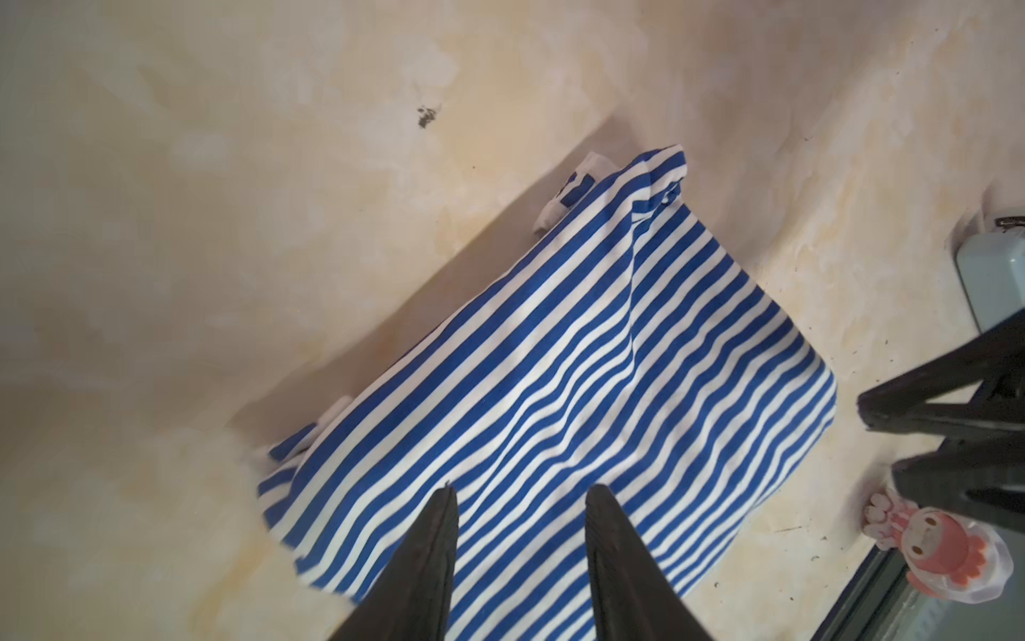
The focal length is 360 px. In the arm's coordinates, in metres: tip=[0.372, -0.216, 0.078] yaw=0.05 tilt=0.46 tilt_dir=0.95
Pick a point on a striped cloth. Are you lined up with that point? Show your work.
Striped cloth: at (624, 368)
Going straight down, the gripper lands at: (483, 444)
Error right in the picture ≈ 0.065 m
Error up in the picture ≈ 0.020 m
Picture right, in the arm's axes = (cos(yaw), sin(yaw)) = (cos(0.05), sin(0.05)) = (0.999, 0.050)
Picture up, in the arm's axes = (-sin(yaw), cos(yaw)) = (-0.050, 0.999)
Move = error right × picture right + error up × picture up = 0.065 × (0.999, 0.050) + 0.020 × (-0.050, 0.999) = (0.064, 0.023) m
Goal = tip + move = (0.372, -0.216) + (0.064, 0.023) = (0.436, -0.193) m
Length of the move = √(0.064² + 0.023²) = 0.068 m
Lined up (within 0.02 m)? 0.068 ≥ 0.02, so no
